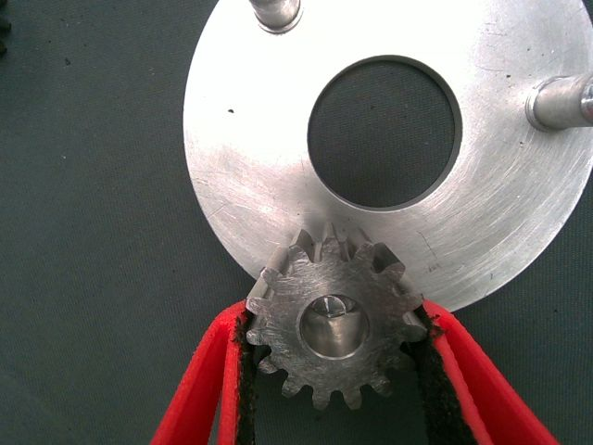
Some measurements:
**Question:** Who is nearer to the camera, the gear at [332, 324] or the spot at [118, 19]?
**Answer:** the gear at [332, 324]

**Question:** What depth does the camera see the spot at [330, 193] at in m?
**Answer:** approximately 0.12 m

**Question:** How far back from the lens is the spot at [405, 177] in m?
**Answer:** approximately 0.12 m

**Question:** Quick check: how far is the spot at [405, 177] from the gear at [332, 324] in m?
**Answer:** approximately 0.06 m

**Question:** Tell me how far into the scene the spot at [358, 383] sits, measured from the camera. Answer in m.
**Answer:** approximately 0.08 m

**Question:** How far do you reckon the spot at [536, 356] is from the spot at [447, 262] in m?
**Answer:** approximately 0.05 m

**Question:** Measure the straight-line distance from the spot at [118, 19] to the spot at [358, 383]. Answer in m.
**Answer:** approximately 0.14 m

